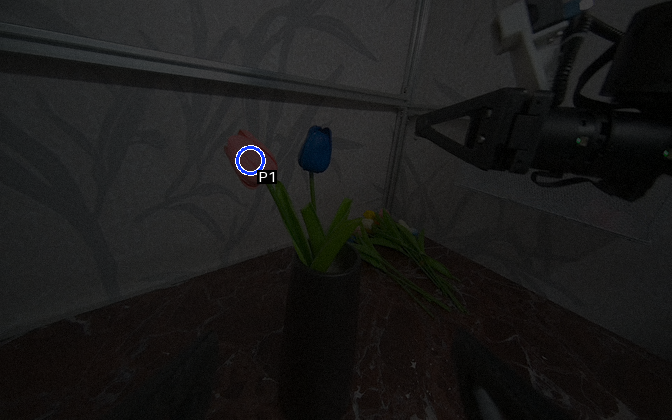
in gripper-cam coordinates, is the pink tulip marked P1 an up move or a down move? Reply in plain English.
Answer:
As shown by the wrist cam, the gripper reaches the pink tulip marked P1 in aim by moving up.
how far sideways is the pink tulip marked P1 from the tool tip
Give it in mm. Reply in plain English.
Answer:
To be in line with the pink tulip marked P1, the fingertips should slide 69 mm to the left.
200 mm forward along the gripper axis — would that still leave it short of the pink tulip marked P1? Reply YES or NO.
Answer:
NO.
